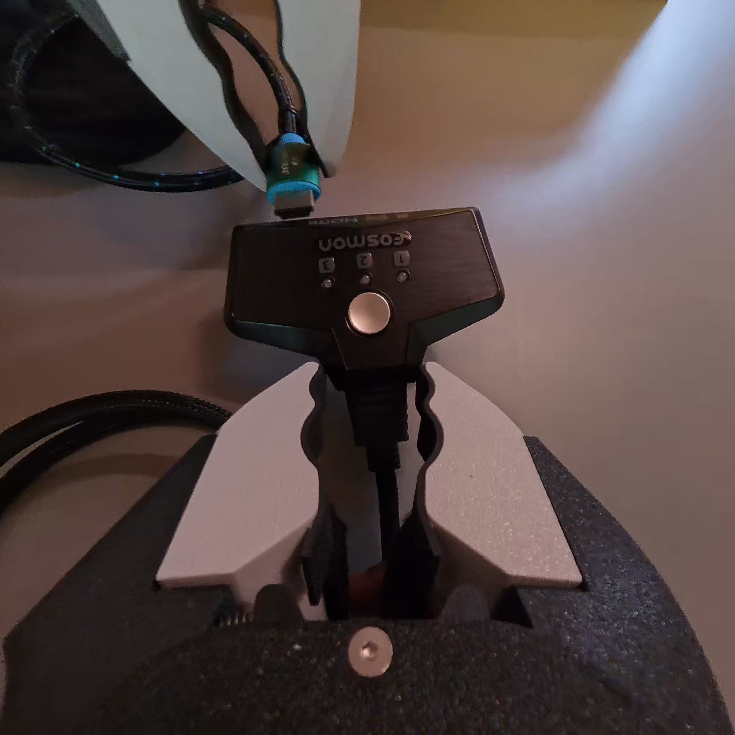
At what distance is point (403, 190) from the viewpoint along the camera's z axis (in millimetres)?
201

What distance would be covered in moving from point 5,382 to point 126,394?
2.40 inches

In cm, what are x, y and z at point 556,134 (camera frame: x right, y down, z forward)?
(11.0, -13.2, 22.2)

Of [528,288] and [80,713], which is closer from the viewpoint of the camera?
[80,713]

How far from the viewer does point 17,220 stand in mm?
178

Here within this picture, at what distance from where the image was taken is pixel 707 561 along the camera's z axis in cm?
15.1

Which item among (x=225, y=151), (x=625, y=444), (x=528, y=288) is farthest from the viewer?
(x=528, y=288)

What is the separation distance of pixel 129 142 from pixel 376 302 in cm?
15.0

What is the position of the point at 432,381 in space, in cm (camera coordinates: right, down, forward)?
(2.0, 0.5, 11.5)

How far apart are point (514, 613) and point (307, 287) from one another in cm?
11.0

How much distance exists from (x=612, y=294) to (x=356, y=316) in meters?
0.14

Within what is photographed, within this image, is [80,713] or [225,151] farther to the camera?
[225,151]

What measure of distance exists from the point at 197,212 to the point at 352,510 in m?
0.16

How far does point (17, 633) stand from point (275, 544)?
0.12 meters

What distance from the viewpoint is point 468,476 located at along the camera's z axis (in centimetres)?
8.1

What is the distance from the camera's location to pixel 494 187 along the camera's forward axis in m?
0.21

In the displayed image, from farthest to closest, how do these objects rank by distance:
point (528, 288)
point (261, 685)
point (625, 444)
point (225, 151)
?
point (528, 288)
point (625, 444)
point (225, 151)
point (261, 685)

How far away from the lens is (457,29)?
0.24 metres

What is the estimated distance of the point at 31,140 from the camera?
0.550 feet

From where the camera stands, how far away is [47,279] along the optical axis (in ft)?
0.56

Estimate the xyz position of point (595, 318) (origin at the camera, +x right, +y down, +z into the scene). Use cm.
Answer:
(11.4, -2.3, 18.6)

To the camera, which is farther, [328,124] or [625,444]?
[625,444]

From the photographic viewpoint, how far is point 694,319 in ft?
0.62
